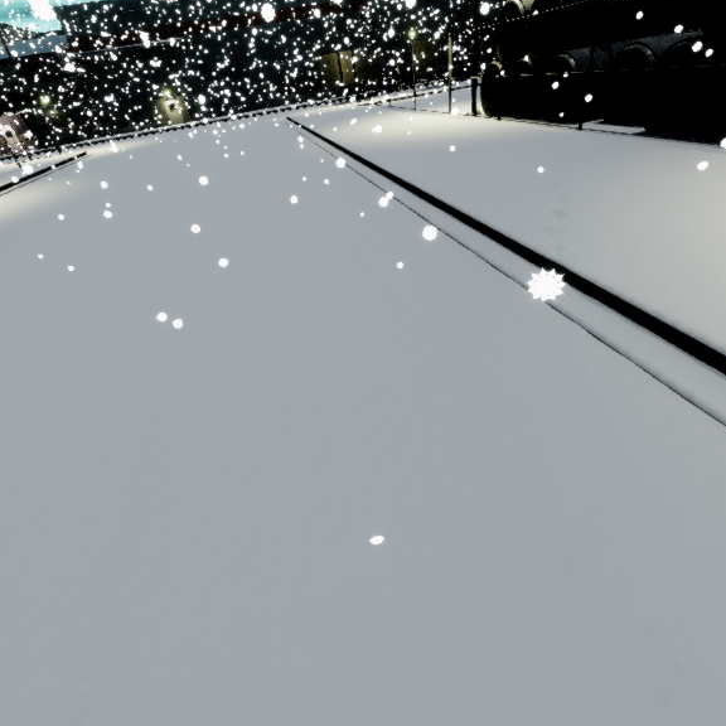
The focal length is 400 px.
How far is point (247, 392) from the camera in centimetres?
407

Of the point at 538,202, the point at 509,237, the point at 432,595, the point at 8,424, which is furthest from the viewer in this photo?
the point at 538,202

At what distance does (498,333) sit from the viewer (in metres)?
4.33

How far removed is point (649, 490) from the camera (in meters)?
2.64

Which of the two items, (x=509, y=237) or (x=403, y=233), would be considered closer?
(x=509, y=237)

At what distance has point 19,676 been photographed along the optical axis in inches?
88.0

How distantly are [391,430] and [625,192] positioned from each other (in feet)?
20.6

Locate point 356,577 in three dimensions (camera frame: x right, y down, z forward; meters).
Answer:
(-0.04, 1.30, 2.43)

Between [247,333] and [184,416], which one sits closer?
[184,416]

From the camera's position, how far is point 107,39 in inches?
1619

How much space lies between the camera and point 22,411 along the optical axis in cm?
432

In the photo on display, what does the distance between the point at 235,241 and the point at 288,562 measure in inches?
281

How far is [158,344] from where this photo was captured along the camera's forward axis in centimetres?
512

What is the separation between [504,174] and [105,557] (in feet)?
30.5

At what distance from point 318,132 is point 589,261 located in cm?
1844

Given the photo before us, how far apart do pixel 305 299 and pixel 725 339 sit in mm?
4472

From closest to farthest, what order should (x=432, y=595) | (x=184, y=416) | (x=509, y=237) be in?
(x=432, y=595) < (x=184, y=416) < (x=509, y=237)

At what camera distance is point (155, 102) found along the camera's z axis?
44.8m

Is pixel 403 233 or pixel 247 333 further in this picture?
pixel 403 233

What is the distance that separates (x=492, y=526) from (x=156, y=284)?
655 cm

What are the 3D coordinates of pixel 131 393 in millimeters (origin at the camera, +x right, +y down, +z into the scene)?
(-2481, 332, 4315)

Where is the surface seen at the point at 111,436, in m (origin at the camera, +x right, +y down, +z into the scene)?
(-2.37, 0.70, 3.79)

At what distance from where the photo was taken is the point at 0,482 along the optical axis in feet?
11.5
